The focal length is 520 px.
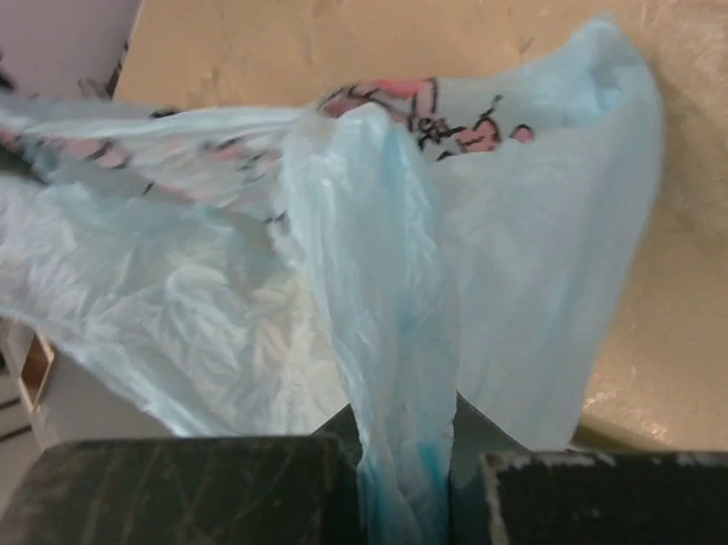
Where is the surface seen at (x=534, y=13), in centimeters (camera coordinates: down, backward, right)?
(-17.1, -33.0, 11.2)

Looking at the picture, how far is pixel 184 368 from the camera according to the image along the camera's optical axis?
0.244 meters

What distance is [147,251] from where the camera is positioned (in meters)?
0.269

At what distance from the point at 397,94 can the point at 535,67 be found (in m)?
0.094

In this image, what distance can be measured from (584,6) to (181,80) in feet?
1.503

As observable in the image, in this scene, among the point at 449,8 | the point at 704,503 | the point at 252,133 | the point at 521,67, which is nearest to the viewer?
the point at 704,503

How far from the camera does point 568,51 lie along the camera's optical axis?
301mm

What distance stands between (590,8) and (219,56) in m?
0.389

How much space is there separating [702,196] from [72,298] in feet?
1.099

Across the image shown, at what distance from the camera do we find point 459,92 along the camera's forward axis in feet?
1.115

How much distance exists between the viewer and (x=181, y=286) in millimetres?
259

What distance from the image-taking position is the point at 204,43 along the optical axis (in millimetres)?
576

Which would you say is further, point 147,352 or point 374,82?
point 374,82

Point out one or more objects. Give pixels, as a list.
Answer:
- bag [402,342]

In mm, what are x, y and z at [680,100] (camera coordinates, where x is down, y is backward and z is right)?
(-98, -275, 180)

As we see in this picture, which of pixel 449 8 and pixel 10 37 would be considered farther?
pixel 10 37

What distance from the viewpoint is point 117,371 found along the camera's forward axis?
244 mm

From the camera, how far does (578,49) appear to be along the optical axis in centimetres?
29.3
